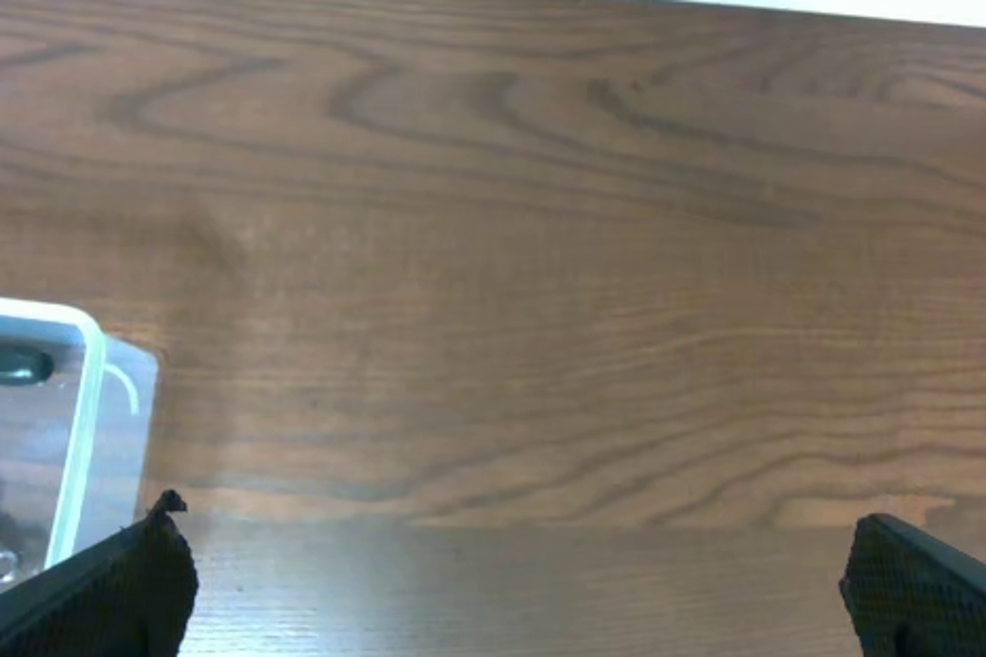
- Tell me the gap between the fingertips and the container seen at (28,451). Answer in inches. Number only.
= 15.8
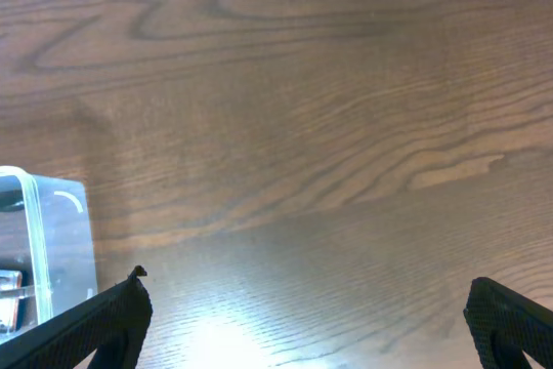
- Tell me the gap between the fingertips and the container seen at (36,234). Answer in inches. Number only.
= 12.1
